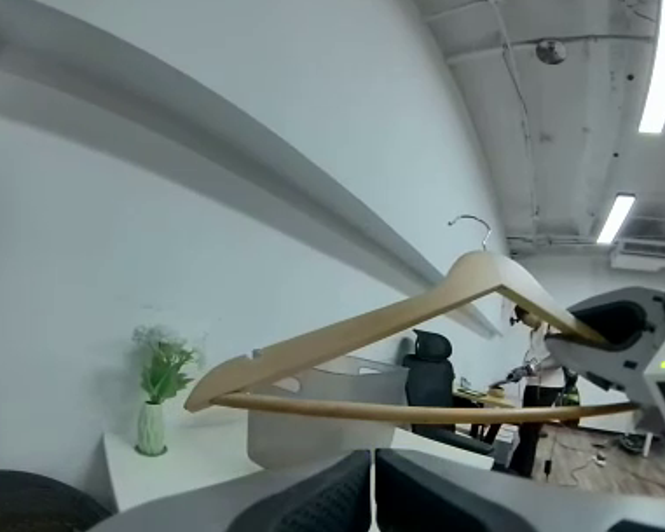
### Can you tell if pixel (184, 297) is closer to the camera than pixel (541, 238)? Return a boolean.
true

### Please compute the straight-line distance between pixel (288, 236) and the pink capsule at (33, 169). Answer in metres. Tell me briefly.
This photo doesn't show any pink capsule.

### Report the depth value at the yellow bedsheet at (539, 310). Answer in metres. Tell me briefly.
I can't tell, because I don't see any yellow bedsheet.

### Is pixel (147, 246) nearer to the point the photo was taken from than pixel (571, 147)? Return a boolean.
true

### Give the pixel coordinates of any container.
(316, 438)

